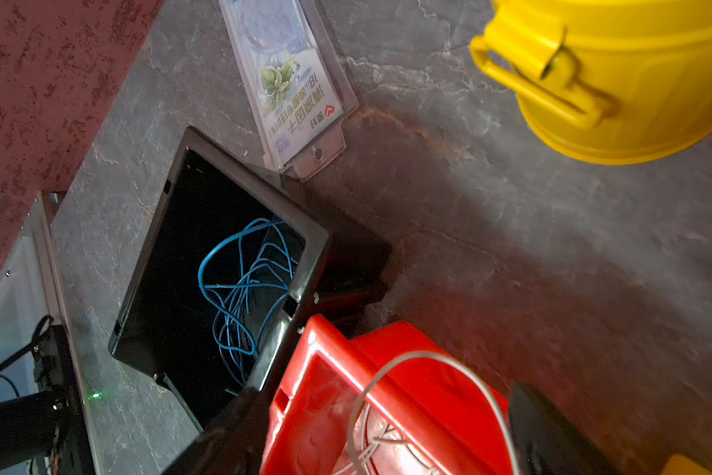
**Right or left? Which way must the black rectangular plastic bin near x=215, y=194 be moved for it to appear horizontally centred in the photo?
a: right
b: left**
a

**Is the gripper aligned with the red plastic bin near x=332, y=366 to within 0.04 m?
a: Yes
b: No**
a

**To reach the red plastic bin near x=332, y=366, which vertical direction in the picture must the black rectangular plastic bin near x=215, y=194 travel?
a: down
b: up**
a

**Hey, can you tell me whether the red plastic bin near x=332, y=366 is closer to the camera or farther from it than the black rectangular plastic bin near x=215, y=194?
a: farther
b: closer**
b

